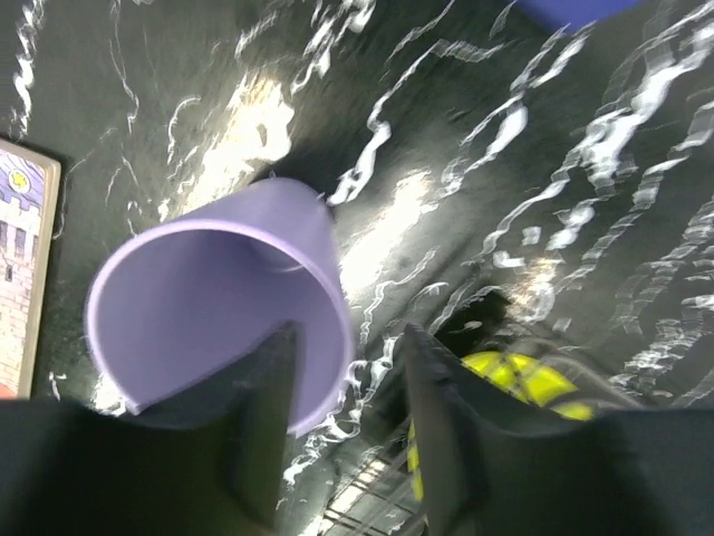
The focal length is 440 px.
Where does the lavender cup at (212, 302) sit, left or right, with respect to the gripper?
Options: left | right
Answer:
left
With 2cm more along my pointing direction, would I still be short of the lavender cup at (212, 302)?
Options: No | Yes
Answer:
Yes
